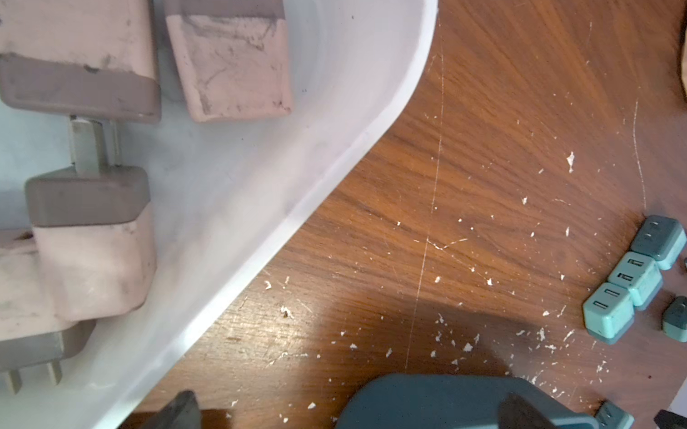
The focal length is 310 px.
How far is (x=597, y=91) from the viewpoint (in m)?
0.240

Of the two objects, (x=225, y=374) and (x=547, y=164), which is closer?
(x=225, y=374)

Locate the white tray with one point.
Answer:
[334, 118]

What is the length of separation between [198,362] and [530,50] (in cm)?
27.3

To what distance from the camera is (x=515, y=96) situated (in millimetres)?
208

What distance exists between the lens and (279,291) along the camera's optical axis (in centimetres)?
17.5

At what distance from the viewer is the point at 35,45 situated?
0.294 feet

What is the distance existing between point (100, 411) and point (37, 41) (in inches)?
4.26

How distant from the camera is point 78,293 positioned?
0.100m

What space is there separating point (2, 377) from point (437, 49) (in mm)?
249

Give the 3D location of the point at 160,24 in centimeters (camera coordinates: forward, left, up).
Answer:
(11.8, 7.0, 6.8)

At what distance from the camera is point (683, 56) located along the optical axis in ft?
0.871

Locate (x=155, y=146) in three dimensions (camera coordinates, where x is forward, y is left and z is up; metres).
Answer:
(0.132, 0.081, 0.027)

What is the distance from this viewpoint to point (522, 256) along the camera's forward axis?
25.9cm

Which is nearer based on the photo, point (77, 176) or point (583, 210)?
point (77, 176)

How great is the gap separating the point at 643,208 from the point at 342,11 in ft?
1.214

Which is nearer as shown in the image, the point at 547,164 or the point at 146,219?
the point at 146,219

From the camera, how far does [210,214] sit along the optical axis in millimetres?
142
